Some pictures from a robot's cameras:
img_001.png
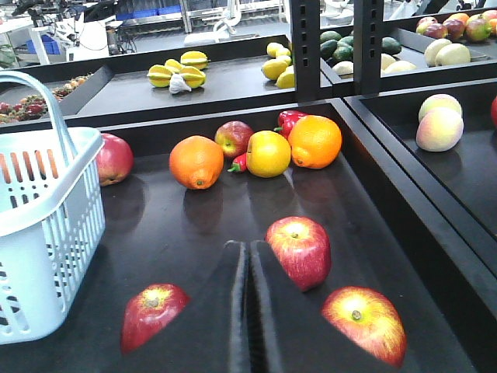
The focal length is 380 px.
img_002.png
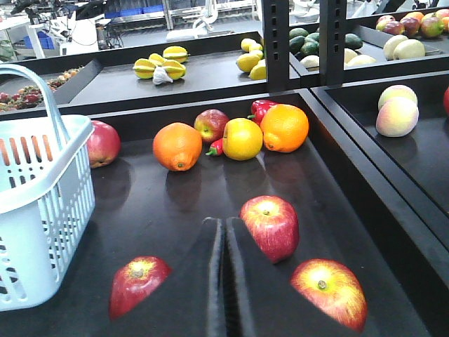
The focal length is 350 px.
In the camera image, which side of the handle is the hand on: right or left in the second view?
right
